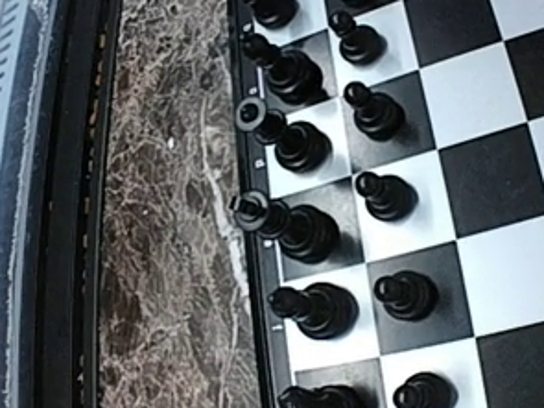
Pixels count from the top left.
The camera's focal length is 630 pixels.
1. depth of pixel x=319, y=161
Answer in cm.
About 22.6 centimetres from the camera.
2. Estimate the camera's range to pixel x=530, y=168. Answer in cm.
About 18.7 centimetres.
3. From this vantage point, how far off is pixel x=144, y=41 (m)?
Roughly 0.320 metres from the viewpoint.
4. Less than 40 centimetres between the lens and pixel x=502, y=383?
yes
